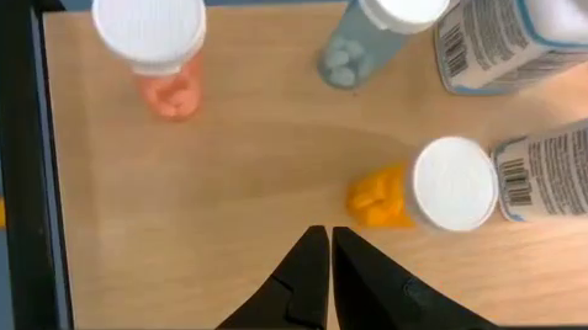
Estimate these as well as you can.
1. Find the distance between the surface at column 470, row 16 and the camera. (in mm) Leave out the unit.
160
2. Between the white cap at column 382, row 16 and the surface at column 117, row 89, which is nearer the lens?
white cap at column 382, row 16
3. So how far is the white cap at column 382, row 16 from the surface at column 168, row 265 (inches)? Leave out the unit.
4.5
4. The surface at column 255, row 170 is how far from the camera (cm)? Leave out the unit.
16.3
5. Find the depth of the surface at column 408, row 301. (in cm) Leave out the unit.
6.5
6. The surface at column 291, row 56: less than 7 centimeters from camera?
no
